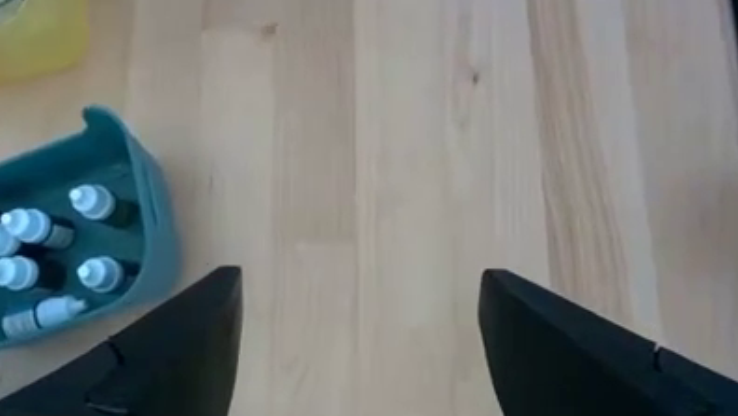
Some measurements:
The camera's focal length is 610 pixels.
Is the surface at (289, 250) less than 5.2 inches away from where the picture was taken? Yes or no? no
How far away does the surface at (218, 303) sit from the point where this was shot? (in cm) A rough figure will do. 9 centimeters
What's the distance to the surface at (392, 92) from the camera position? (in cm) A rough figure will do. 33 centimeters
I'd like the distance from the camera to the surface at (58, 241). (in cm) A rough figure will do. 32 centimeters
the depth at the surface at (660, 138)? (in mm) 311 millimeters
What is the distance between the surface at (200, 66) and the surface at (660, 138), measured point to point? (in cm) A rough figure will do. 25 centimeters
